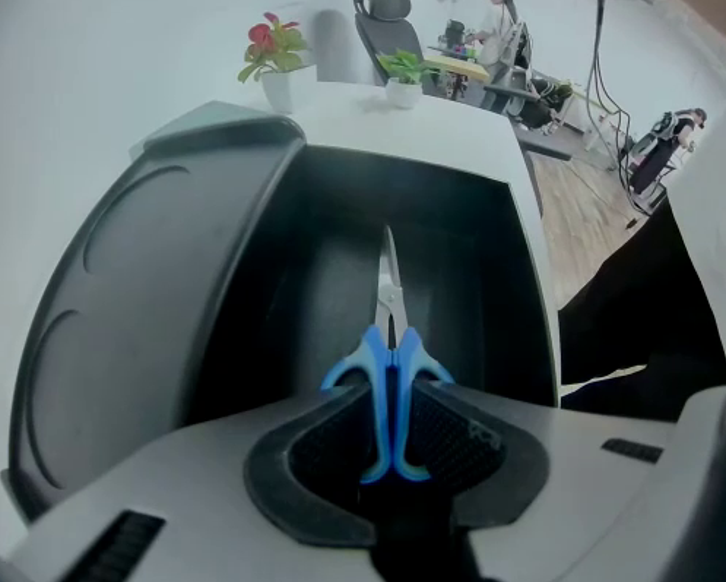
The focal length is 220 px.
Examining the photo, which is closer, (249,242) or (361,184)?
(249,242)

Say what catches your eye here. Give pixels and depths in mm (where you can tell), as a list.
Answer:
- blue handles [393,395]
- dark box [437,234]: 160 mm

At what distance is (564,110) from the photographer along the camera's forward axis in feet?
5.127

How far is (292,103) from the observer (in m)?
0.268

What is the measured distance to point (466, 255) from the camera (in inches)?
6.02

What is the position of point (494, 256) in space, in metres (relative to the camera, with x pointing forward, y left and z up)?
(0.124, -0.083, 0.021)

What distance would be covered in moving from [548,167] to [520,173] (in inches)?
88.19

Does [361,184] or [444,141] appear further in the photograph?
[444,141]

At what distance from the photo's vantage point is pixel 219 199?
0.307 feet

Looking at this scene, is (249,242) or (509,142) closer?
(249,242)

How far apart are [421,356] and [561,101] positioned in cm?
359.8

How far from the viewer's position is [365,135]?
0.242m

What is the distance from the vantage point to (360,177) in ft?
0.438

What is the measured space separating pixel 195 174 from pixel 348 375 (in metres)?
0.144

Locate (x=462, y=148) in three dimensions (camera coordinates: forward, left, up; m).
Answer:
(0.232, -0.124, 0.184)

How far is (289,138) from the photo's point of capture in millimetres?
113

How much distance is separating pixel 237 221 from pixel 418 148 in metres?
0.233

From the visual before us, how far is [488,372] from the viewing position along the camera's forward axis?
11.6 cm
